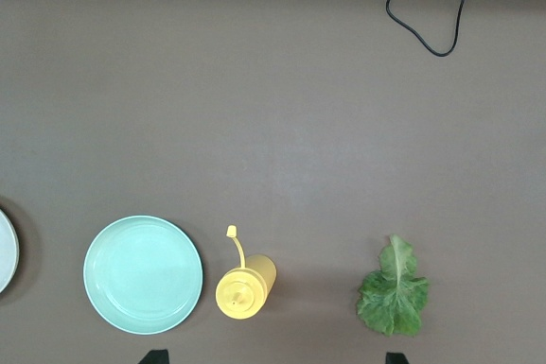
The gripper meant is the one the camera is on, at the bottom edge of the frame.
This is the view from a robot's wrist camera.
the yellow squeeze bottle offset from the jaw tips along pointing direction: 28.1 cm
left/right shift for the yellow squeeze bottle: left 6.3 cm
